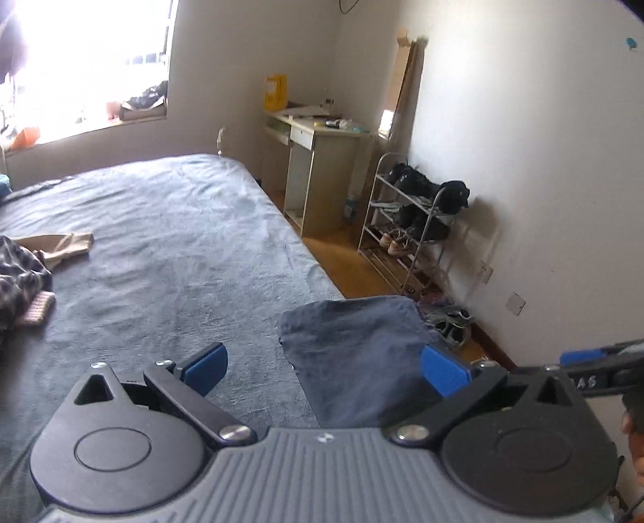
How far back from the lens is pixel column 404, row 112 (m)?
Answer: Looks like 1.516 m.
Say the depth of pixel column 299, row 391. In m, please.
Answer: Approximately 0.477 m.
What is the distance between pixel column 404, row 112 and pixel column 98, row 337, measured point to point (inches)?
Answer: It comes to 69.1 in.
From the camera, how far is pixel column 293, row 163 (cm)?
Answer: Close to 175.7 cm.
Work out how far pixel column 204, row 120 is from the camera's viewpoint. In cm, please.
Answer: Its depth is about 188.1 cm.
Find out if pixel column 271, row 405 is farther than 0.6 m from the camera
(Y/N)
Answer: N.
